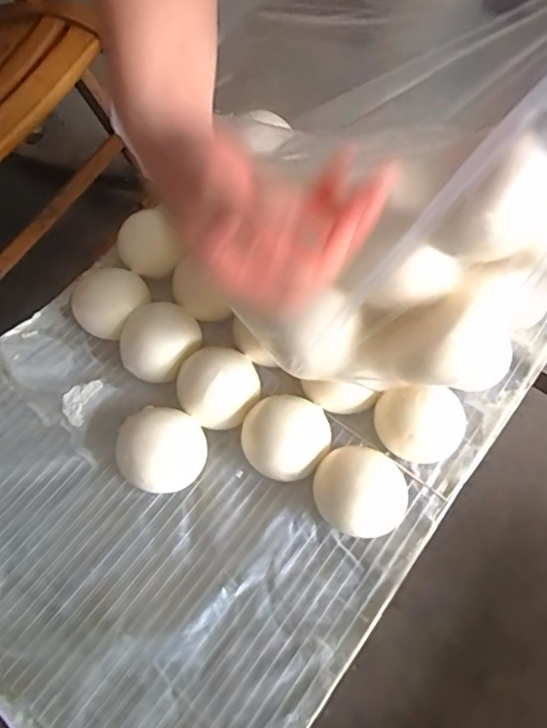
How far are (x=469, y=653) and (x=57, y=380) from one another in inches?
27.88

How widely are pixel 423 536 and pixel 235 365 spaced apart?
251 mm

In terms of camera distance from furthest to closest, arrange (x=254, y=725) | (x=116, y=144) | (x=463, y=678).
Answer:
1. (x=116, y=144)
2. (x=463, y=678)
3. (x=254, y=725)

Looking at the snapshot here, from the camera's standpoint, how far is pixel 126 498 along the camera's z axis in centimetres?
56.5

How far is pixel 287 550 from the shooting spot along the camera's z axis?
1.748 ft

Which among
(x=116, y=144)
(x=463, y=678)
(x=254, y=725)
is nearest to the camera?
(x=254, y=725)

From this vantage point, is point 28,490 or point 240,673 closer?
point 240,673

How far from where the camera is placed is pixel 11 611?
0.525 m

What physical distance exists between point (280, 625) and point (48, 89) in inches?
29.89

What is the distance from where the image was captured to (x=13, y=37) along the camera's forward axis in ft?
2.682

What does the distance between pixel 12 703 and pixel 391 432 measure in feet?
1.404

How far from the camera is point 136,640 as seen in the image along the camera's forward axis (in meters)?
0.511

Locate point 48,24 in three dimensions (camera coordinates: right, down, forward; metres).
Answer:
(-0.333, -0.503, 0.803)

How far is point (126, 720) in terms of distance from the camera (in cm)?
48.4

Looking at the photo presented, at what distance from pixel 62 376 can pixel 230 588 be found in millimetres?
295

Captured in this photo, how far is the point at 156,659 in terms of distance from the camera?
50.4 cm

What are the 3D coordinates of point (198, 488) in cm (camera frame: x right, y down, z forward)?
(-7.8, 12.9, 56.4)

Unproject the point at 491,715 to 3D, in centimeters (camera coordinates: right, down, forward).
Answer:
(30.9, 49.9, 77.1)

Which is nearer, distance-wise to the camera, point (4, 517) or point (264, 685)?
point (264, 685)

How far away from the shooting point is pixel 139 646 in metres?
0.509

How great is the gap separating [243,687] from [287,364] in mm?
299

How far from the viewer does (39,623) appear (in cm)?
52.1

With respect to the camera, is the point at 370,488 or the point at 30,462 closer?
the point at 370,488
